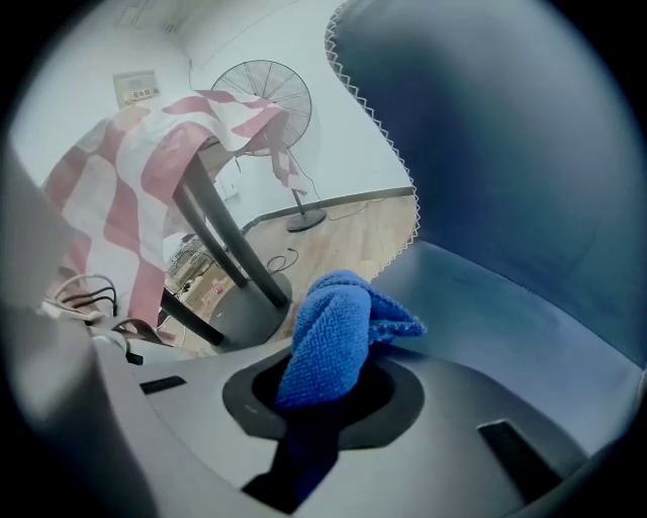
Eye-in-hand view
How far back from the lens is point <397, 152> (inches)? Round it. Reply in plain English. Depth: 5 in.
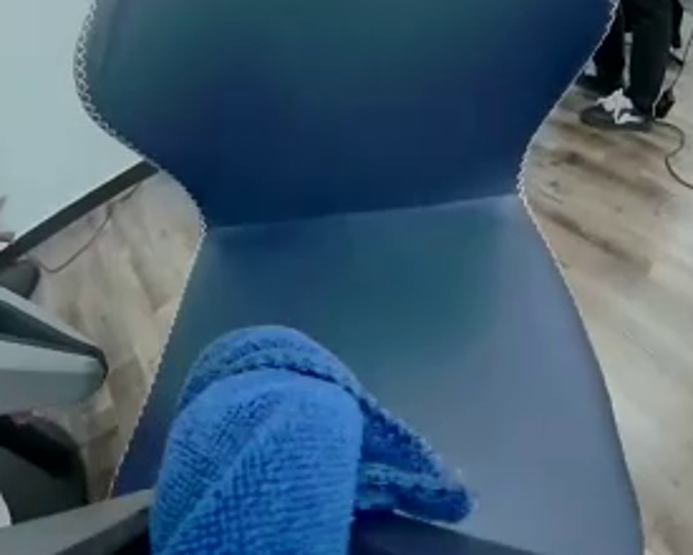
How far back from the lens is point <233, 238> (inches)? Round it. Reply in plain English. Depth: 18 in.
